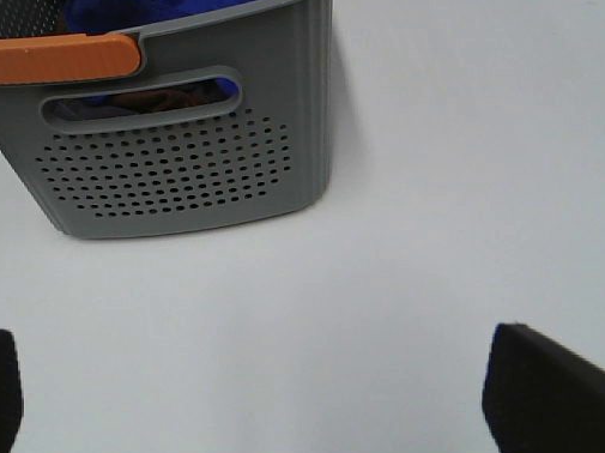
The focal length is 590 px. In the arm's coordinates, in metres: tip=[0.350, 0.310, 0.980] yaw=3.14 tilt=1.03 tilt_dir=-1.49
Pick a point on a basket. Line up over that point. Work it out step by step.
Basket: at (173, 168)
Going straight down, the gripper lands: below the image
Offset right in the image: about -0.072 m
Offset up in the image: about 0.222 m
Image right, in the arm's axes = (cos(yaw), sin(yaw)) = (cos(3.14), sin(3.14)) = (-1.000, 0.002)
Image up, in the arm's axes = (-sin(yaw), cos(yaw)) = (-0.002, -1.000)
Move = offset right * image right + offset up * image up = -0.072 * (-1.000, 0.002) + 0.222 * (-0.002, -1.000) = (0.072, -0.222) m
Goal = tip + move = (0.350, 0.310) + (0.072, -0.222) = (0.422, 0.088) m
Distance to move = sqrt(0.072^2 + (-0.222)^2) = 0.233 m
Lined up before the move (within 0.02 m)? 0.233 >= 0.02, so no
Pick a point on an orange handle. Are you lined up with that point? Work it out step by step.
Orange handle: at (17, 53)
Going straight down, the gripper lands: below the image
Offset right in the image: about -0.132 m
Offset up in the image: about 0.213 m
Image right, in the arm's axes = (cos(yaw), sin(yaw)) = (cos(3.14), sin(3.14)) = (-1.000, 0.002)
Image up, in the arm's axes = (-sin(yaw), cos(yaw)) = (-0.002, -1.000)
Move = offset right * image right + offset up * image up = -0.132 * (-1.000, 0.002) + 0.213 * (-0.002, -1.000) = (0.132, -0.213) m
Goal = tip + move = (0.350, 0.310) + (0.132, -0.213) = (0.482, 0.097) m
Distance to move = sqrt(0.132^2 + (-0.213)^2) = 0.251 m
Lined up (within 0.02 m)? 0.251 >= 0.02, so no
